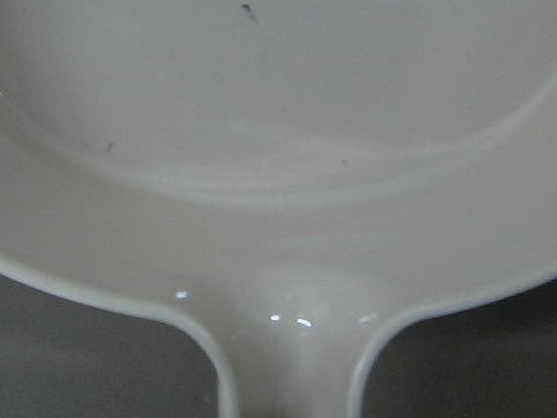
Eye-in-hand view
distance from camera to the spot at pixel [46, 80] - 17.2 centimeters.
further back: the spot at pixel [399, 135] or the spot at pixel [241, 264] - The spot at pixel [399, 135].
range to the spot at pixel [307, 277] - 15.3 centimeters.
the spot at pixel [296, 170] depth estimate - 17.8 centimeters.
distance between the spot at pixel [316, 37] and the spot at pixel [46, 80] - 8.2 centimeters.
